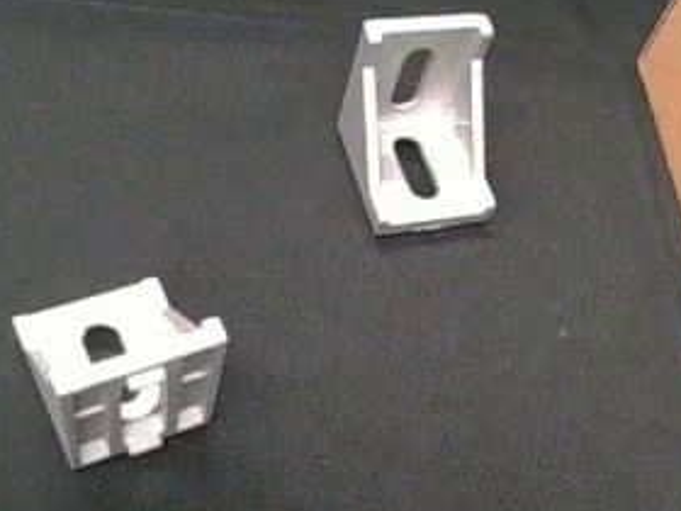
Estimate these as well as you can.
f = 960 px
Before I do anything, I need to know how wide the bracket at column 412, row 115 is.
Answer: about 40 millimetres
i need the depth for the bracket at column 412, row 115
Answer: about 273 millimetres
